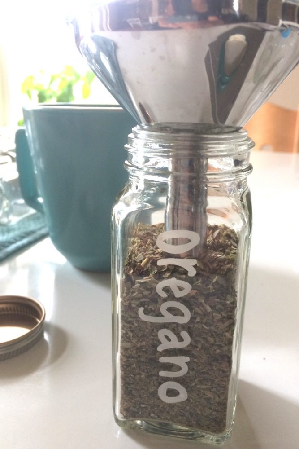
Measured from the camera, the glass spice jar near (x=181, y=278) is 0.219 m away.
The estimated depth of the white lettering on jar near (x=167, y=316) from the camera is 0.221 m.
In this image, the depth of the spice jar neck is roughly 0.213 m.
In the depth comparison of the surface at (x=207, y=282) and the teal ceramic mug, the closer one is the surface at (x=207, y=282).
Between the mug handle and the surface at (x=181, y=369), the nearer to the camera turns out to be the surface at (x=181, y=369).
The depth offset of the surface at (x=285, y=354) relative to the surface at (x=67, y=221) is -0.057 m.
